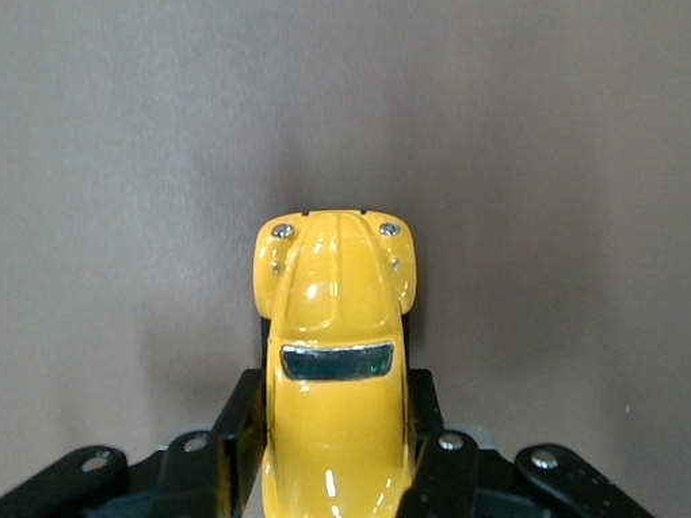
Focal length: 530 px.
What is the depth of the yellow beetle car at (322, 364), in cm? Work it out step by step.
Actual size ≈ 3.7 cm
Edge pixels: (266, 364), (405, 364)
Size in pixels = 405 - 266 = 139 px
Depth = focal length · actual size / size in pixels = 530 · 3.7 / 139 = 14.1 cm
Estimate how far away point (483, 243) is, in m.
0.17
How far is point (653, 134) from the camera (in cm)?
17.6
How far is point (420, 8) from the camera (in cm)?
16.5
